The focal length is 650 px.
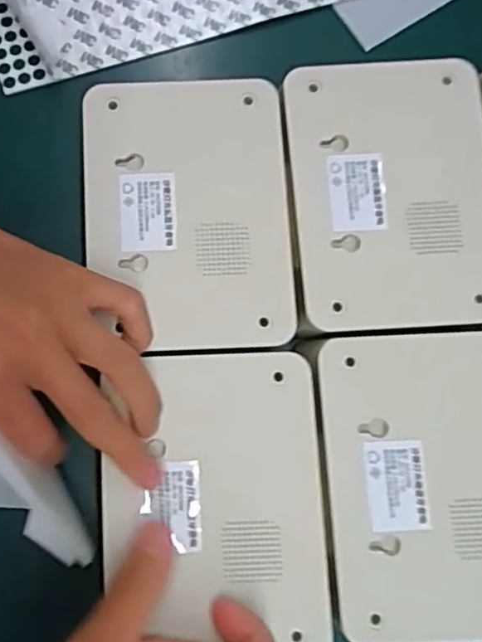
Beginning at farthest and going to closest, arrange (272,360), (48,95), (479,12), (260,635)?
(479,12)
(48,95)
(272,360)
(260,635)

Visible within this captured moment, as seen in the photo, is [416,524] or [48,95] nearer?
[416,524]

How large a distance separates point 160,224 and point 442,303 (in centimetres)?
14.5

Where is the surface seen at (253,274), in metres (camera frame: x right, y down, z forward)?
(0.004, -0.026, 0.330)

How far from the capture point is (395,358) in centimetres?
33.7

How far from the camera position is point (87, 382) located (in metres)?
0.29

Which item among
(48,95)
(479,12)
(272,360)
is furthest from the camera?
(479,12)

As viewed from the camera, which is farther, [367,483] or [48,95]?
[48,95]

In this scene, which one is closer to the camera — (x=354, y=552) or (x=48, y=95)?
(x=354, y=552)

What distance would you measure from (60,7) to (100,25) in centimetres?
2.7

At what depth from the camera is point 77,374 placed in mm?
283

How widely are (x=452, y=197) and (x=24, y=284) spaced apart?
218 millimetres

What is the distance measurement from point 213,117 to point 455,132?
0.411ft

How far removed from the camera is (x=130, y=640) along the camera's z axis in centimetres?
27.1

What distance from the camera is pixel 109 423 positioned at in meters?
0.29

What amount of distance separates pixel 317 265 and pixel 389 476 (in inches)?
4.15

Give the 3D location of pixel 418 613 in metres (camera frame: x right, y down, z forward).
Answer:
(0.077, 0.129, 0.330)

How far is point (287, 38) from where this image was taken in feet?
1.30

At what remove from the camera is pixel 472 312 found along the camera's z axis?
34.4cm

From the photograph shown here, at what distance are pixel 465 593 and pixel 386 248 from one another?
0.532 ft

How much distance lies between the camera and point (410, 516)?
13.09 inches

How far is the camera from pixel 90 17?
0.37 m

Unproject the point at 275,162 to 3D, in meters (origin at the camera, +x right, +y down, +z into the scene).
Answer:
(0.016, -0.084, 0.336)
